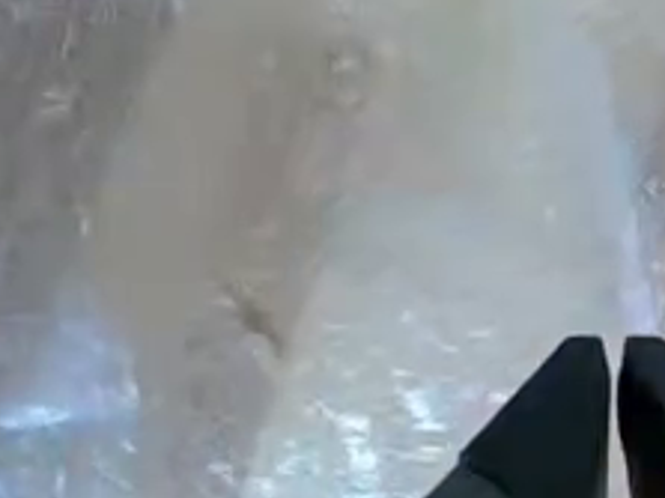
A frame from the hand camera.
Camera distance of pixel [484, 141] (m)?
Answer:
In this image, the depth of pixel [484, 141] is roughly 0.287 m.
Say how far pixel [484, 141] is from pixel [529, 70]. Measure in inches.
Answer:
Measured point to point, pixel [484, 141] and pixel [529, 70] are 1.1 in apart.
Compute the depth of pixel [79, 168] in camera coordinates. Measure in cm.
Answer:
Looking through the camera, pixel [79, 168] is about 30.5 cm away.
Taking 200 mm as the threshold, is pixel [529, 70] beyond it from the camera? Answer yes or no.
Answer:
Yes
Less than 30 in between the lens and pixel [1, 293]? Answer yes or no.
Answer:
Yes
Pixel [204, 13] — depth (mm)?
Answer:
The z-distance from the camera to pixel [204, 13] is 314 mm.
